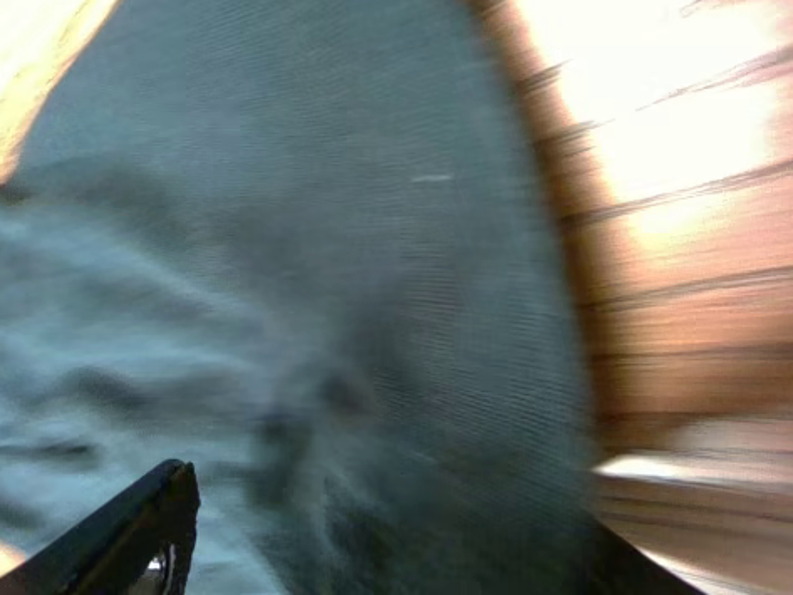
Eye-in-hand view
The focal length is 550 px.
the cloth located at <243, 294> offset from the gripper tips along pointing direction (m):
0.035
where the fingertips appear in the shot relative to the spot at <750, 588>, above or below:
above
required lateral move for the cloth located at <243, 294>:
left
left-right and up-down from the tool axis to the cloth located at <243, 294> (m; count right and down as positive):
(-0.021, -0.021)
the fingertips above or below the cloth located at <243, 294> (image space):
below
